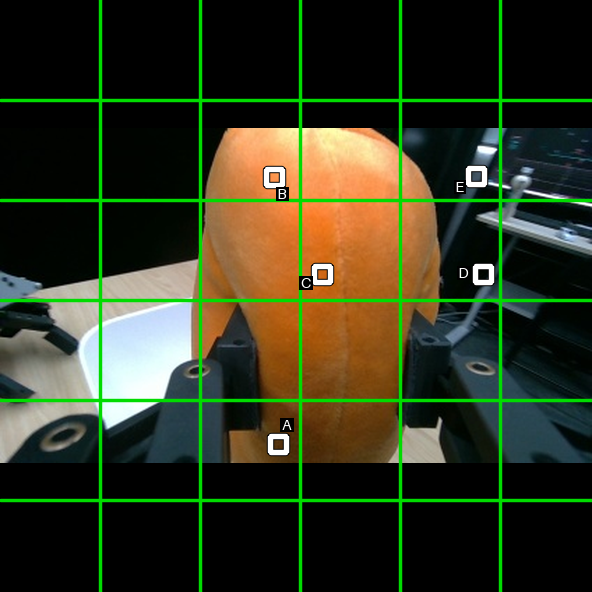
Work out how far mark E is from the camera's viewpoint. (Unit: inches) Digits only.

69

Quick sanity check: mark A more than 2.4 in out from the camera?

yes

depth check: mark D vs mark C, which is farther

mark D

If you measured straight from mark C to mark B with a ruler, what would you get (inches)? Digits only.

1

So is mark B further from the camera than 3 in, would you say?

no

